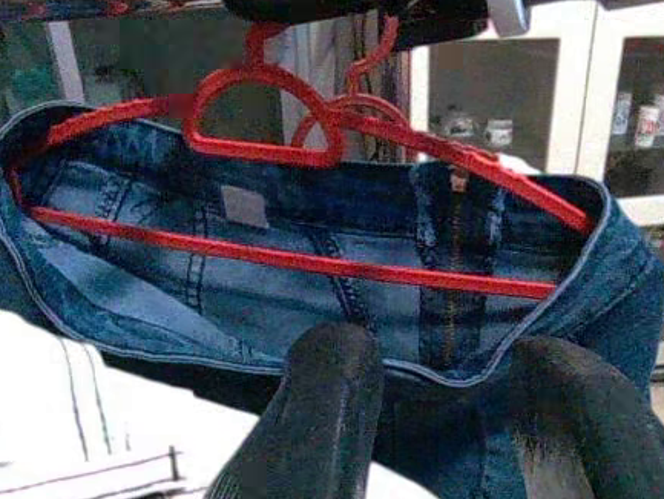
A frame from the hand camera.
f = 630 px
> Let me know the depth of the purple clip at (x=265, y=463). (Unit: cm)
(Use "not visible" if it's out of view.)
not visible
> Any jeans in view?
Yes
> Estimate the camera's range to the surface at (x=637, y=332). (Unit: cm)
25.0 cm.
